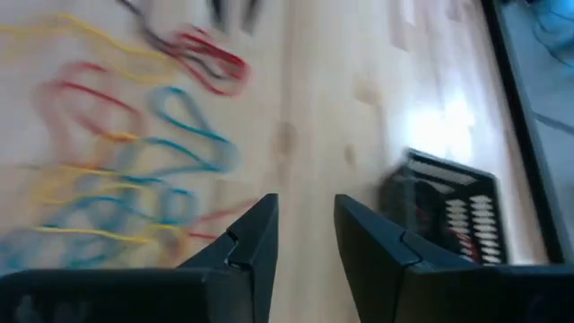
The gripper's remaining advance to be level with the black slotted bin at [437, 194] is 6.6in.
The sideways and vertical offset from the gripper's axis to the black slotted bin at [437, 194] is 5.6in to the right and 3.2in down.
